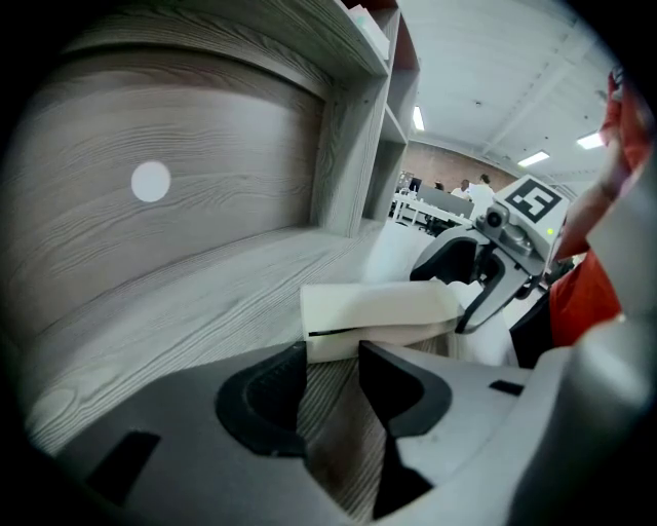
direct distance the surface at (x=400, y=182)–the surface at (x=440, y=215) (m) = 1.0
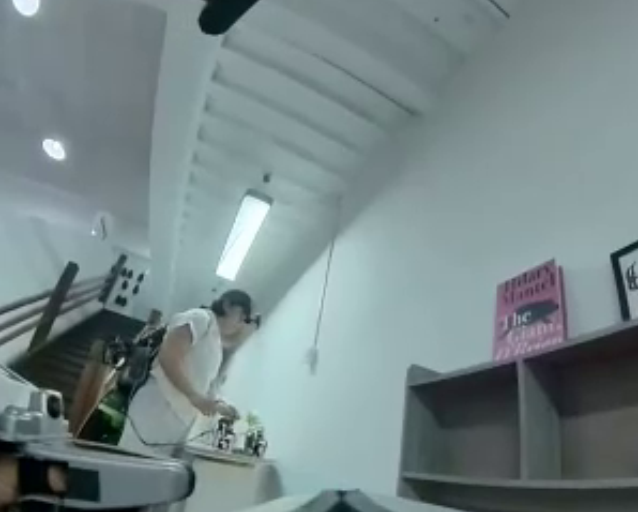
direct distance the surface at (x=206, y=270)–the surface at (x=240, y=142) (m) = 1.9
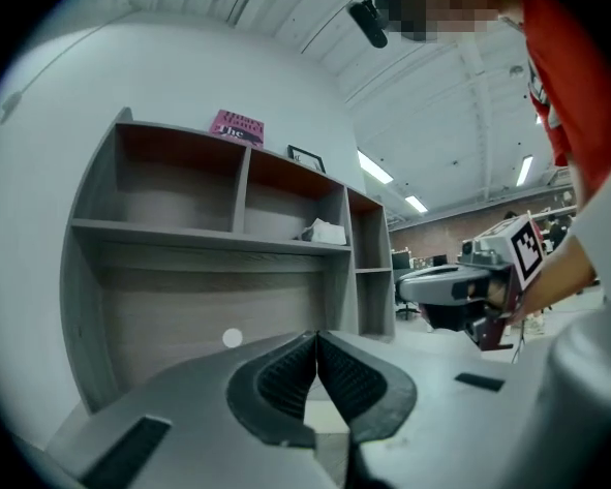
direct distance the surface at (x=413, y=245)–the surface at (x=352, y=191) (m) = 4.8
